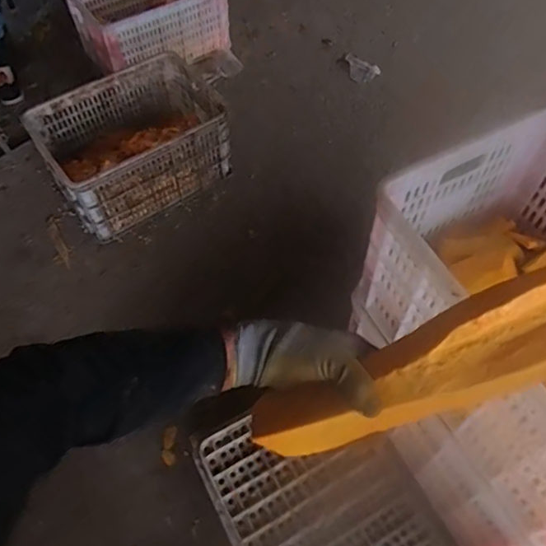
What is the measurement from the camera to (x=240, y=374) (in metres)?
0.48

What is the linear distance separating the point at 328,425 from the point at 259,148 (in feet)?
4.74

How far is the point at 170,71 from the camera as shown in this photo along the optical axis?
1.69 m

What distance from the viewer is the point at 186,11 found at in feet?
5.98

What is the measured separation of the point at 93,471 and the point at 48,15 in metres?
1.70

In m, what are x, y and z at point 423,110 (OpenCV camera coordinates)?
(0.546, -0.588, 1.921)

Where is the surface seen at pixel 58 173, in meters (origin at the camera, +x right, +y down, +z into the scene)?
(-0.599, -0.280, 1.545)

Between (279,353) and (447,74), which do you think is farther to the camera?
(447,74)

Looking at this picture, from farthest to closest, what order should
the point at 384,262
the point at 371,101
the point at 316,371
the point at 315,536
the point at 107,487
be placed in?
the point at 371,101 > the point at 107,487 > the point at 315,536 > the point at 384,262 > the point at 316,371

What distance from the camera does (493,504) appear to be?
810 mm

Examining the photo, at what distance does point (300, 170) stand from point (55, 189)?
0.78 metres

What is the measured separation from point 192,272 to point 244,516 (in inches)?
37.03

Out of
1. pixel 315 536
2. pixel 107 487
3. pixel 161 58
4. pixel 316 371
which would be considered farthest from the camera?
pixel 161 58

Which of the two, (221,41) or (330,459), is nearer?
(330,459)

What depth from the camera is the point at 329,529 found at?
3.375ft

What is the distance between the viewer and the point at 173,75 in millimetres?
1713

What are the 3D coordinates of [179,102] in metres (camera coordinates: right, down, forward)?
(-0.309, -0.568, 1.804)

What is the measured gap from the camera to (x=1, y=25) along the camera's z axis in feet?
6.59

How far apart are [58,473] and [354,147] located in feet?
4.30

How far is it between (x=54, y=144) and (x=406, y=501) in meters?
1.35

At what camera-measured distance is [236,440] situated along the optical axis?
109.2 centimetres

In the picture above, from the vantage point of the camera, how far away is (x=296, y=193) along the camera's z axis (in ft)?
6.20

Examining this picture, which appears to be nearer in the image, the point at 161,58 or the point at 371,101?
the point at 161,58
